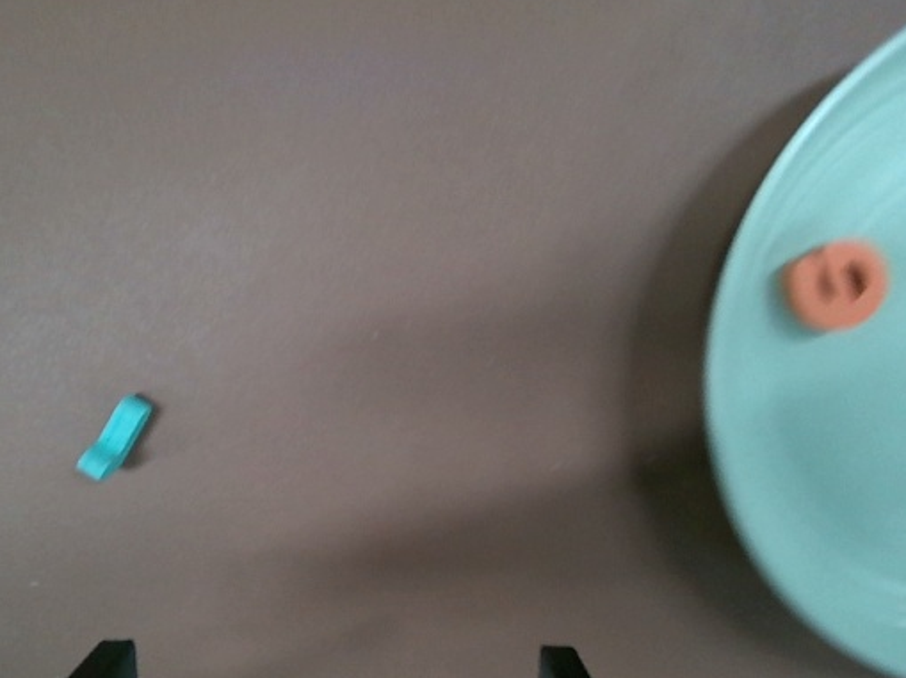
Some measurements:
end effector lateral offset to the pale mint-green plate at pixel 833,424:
right 14.5 centimeters
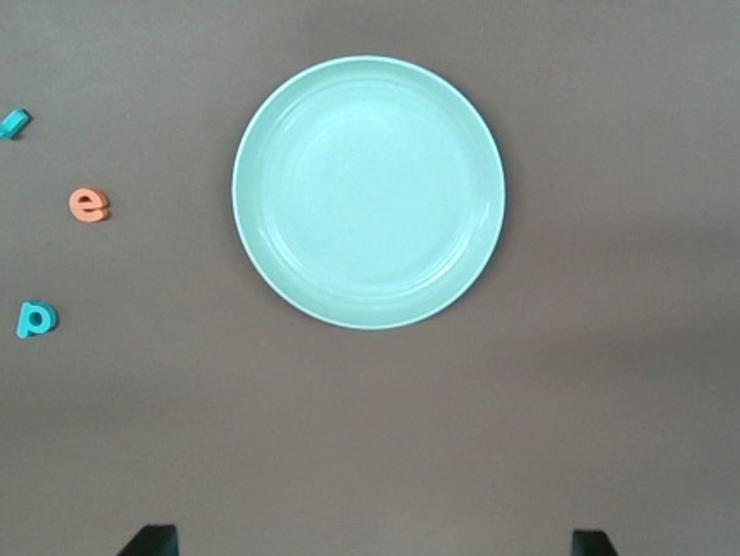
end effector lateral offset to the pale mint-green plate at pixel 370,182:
left 2.8 centimeters
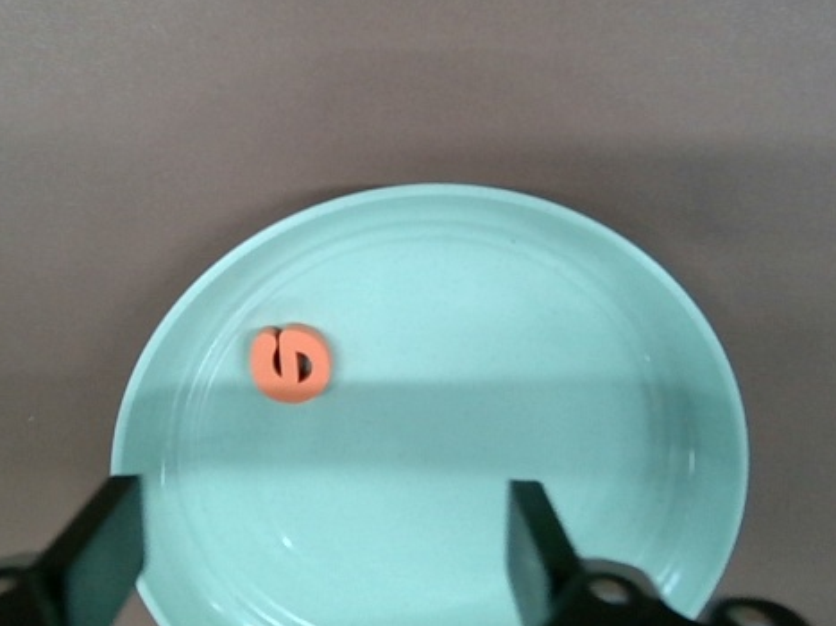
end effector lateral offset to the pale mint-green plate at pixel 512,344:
right 5.6 centimeters
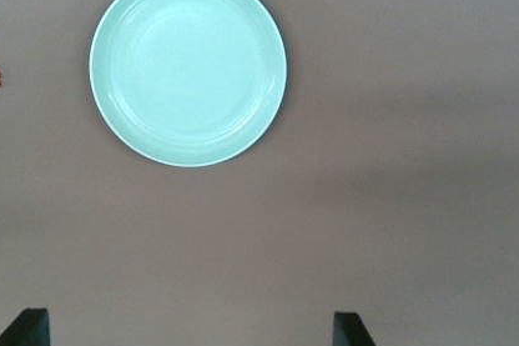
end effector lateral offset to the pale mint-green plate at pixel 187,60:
left 2.8 centimeters
